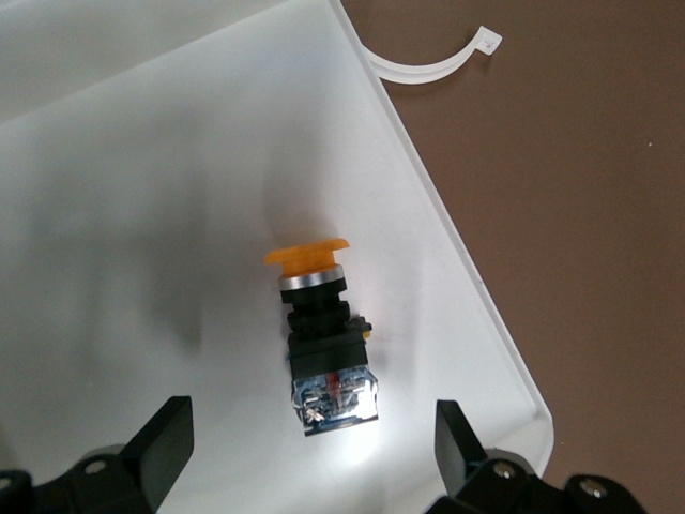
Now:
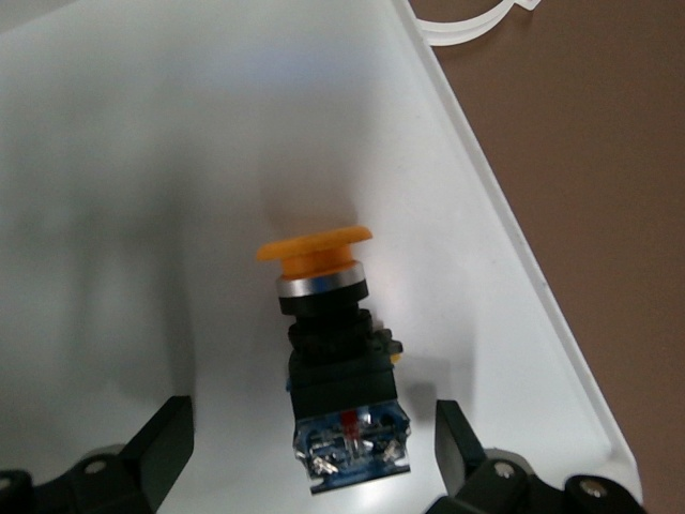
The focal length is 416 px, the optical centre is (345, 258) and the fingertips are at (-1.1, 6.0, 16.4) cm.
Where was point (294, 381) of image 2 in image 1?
[292, 352]
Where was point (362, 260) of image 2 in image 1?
[342, 263]
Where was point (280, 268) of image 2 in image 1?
[281, 269]
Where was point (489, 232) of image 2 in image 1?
[439, 243]
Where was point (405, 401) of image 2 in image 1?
[374, 366]
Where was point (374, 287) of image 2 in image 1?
[352, 284]
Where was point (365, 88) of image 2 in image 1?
[344, 134]
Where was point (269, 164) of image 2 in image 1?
[269, 190]
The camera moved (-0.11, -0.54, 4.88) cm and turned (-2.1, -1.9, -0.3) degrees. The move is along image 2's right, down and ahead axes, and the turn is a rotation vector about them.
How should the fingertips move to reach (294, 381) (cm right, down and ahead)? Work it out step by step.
Match in image 1: (292, 352)
Lens distortion: small
Corrected for the turn = (292, 352) rotated by (2.1, 1.9, 0.3) degrees = (306, 336)
Disparity in y = 336 - 381 = -45 px
Pixels from centre = 336 - 258 = 78 px
Depth = (focal length * move down - pixels from centre * move ahead) / disparity = (416 * (-0.54) - 78 * 4.88) / (-45) = (-224.64 - 380.64) / (-45) = -605.28 / (-45) = 13.5 cm
Right of the camera = (x - centre x) * depth / focal length = (294 - 345) * 13.5 / 416 = -1.7 cm
Down from the camera = (y - centre y) * depth / focal length = (381 - 258) * 13.5 / 416 = 4.0 cm
Offset = (right, down, depth) - fingertips = (-1.7, 4.0, 13.5) - (-1.1, 6.0, 16.4) = (-0.6, -2.0, -2.9) cm
Would closing now pinch that exact spot? no
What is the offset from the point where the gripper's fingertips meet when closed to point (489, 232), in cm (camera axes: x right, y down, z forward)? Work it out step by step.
Match in image 1: (439, 243)
Lens distortion: small
Corrected for the turn = (439, 243) rotated by (2.1, 1.9, 0.3) degrees = (454, 228)
Disparity in x = 454 - 489 = -35 px
Pixels from centre = 454 - 345 = 109 px
Depth = (focal length * move right - pixels from centre * move ahead) / disparity = (416 * (-0.11) - 109 * 4.88) / (-35) = (-45.76 - 531.92) / (-35) = -577.68 / (-35) = 16.5 cm
Right of the camera = (x - centre x) * depth / focal length = (489 - 345) * 16.5 / 416 = 5.7 cm
Down from the camera = (y - centre y) * depth / focal length = (232 - 258) * 16.5 / 416 = -1.0 cm
Offset = (right, down, depth) - fingertips = (5.7, -1.0, 16.5) - (-1.1, 6.0, 16.4) = (6.8, -7.0, 0.1) cm
Would closing now pinch that exact spot? no
